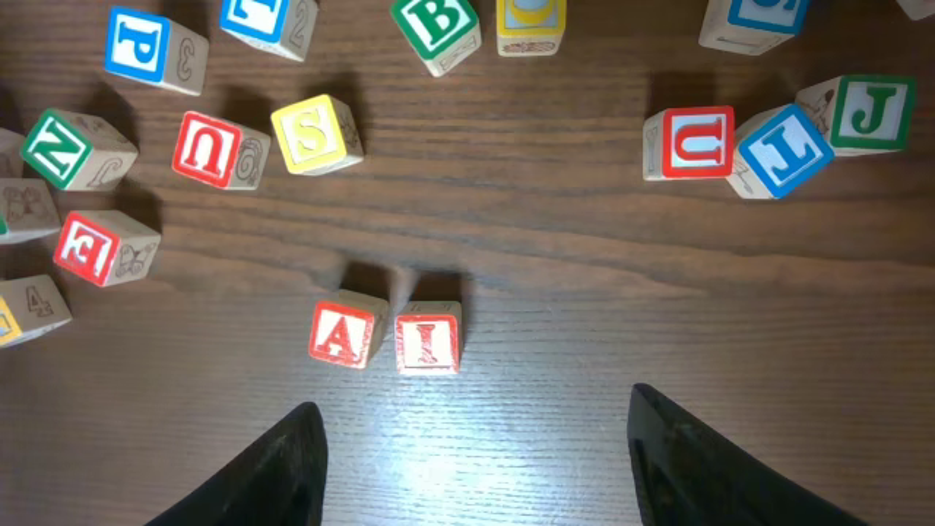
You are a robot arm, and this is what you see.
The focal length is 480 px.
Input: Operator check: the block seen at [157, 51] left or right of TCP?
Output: Left.
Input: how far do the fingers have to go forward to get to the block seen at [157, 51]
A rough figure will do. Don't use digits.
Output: Seven inches.
